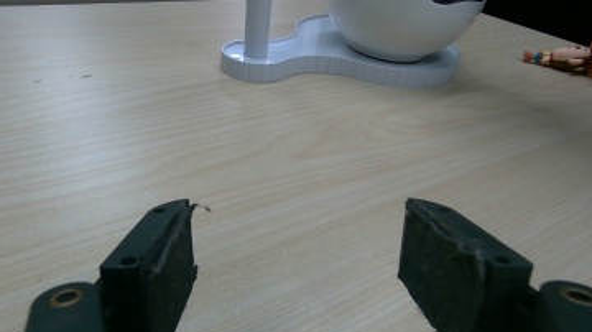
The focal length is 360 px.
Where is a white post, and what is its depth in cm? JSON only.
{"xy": [255, 41], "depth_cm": 28.9}
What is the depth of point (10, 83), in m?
0.248
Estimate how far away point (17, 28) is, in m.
0.326
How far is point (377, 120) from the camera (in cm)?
26.5
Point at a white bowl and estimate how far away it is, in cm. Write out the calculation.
Location: (397, 30)
Endpoints: (339, 31), (466, 31)
Apparent span = 466 - 339 = 127 px
Physical span ≈ 10.4 cm
Depth = focal length · physical span / apparent span = 360 · 10.4 / 127 = 29.5 cm
